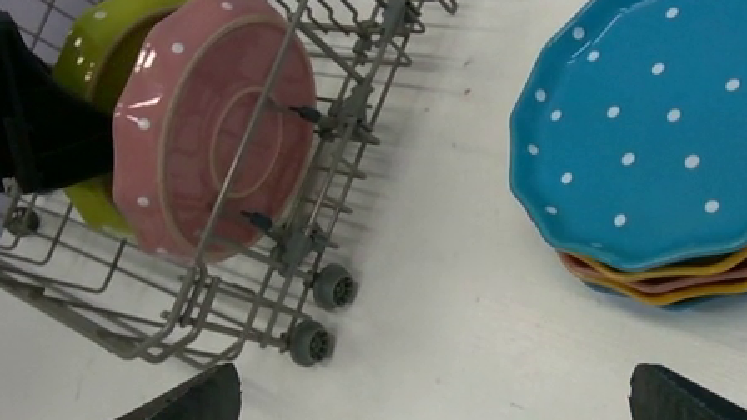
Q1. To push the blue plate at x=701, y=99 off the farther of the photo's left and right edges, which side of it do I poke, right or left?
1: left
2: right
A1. 2

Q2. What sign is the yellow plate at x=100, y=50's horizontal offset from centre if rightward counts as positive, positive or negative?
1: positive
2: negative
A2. 2

